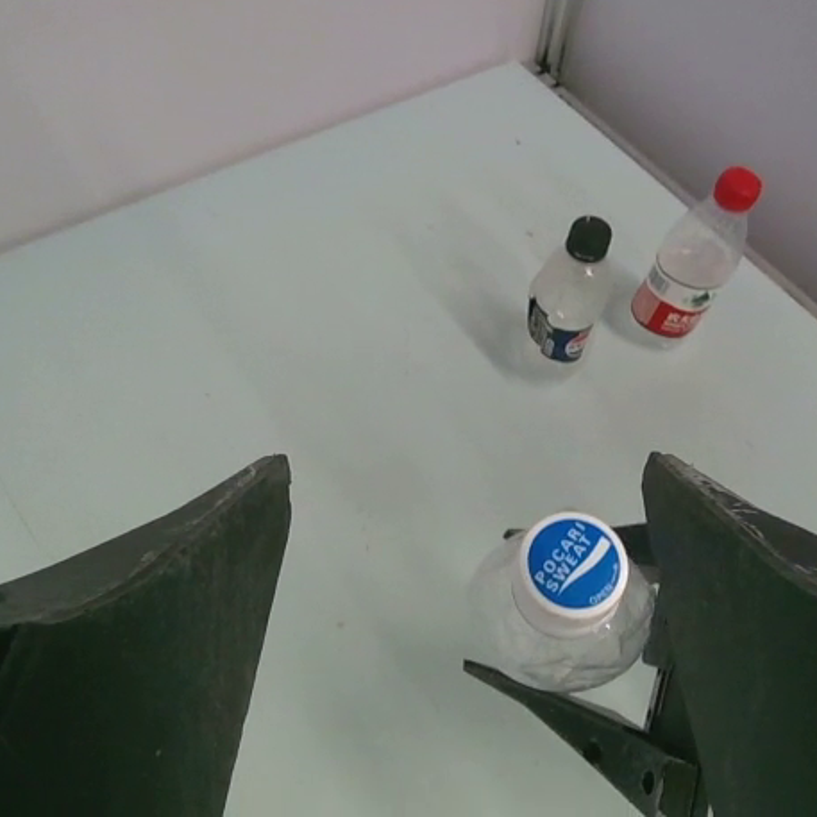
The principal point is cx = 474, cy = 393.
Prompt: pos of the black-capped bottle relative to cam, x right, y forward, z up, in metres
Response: (0.067, 0.523, 0.067)

